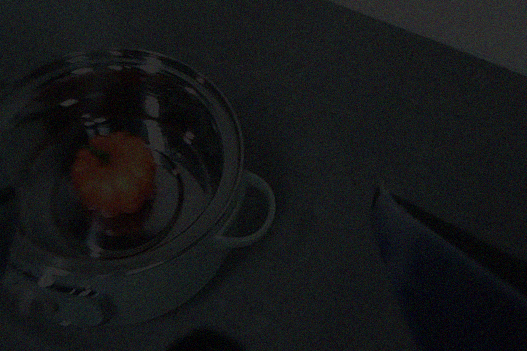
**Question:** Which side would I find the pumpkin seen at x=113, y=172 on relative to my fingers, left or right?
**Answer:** left

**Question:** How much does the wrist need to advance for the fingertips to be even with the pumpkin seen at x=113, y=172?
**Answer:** 29.2 cm

